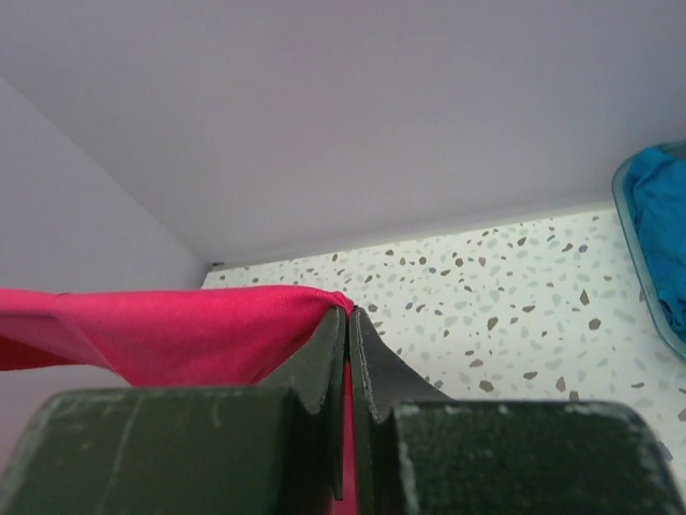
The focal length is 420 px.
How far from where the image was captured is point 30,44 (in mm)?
675

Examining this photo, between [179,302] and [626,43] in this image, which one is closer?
[179,302]

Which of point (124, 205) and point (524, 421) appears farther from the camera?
point (124, 205)

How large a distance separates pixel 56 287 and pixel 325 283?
0.510 meters

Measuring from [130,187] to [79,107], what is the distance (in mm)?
197

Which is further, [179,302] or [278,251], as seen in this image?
[278,251]

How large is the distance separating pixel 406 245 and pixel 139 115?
1.790 ft

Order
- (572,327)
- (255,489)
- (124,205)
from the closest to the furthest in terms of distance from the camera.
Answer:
(255,489), (572,327), (124,205)

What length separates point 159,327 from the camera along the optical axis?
6.83 inches

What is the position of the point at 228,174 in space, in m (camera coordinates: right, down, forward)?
(-0.242, -0.177, 0.828)

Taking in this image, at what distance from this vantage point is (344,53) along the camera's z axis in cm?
59.2

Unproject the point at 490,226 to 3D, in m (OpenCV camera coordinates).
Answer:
(0.254, -0.068, 0.771)

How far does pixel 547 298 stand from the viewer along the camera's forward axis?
2.104 ft

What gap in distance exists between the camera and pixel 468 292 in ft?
2.324

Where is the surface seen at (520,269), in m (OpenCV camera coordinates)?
(0.277, 0.009, 0.691)

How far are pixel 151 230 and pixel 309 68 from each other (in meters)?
0.592

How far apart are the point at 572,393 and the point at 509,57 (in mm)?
451

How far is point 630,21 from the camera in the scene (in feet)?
1.634

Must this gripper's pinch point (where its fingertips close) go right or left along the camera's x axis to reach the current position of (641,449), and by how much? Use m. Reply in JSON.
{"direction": "right", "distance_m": 0.023}

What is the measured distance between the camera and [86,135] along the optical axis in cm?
81.4

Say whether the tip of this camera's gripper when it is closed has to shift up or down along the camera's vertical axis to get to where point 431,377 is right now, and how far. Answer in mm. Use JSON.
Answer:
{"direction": "down", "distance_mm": 156}

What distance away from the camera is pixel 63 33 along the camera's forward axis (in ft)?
2.129

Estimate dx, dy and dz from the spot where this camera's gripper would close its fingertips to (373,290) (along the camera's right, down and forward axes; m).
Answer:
(0.043, 0.031, 0.654)

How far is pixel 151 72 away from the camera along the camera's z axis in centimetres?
67.3

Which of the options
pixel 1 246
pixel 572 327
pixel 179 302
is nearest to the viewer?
pixel 179 302

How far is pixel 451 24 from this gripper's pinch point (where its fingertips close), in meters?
0.522

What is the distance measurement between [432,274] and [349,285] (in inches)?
6.60
